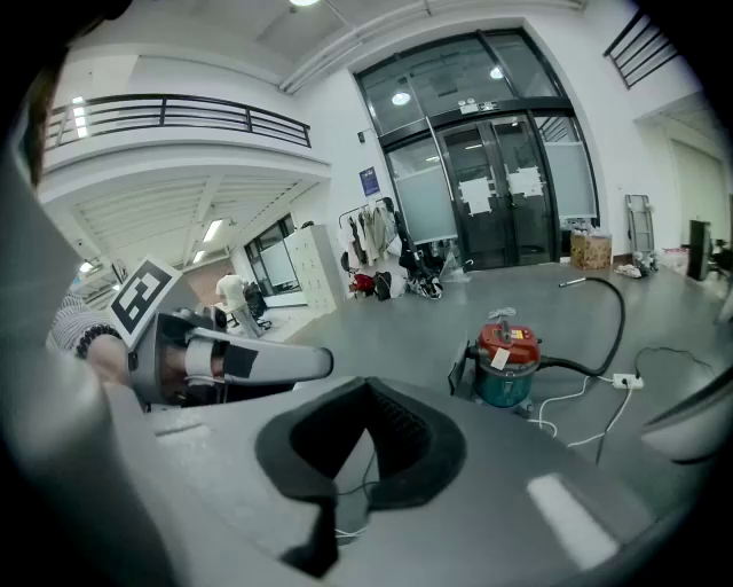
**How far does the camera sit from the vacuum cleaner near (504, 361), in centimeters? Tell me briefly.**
From the viewpoint of this photo, the vacuum cleaner near (504, 361) is 57.9 cm away.

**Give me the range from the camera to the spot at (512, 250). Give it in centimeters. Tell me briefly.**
Seen from the camera, the spot at (512, 250) lies at a depth of 238.5 cm.

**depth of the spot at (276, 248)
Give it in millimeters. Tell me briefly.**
The estimated depth of the spot at (276, 248) from the camera is 4976 mm.

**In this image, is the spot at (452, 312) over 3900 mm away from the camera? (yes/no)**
no

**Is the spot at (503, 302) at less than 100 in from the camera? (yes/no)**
yes

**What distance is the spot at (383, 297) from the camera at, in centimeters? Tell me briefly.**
The spot at (383, 297) sits 271.6 cm from the camera.

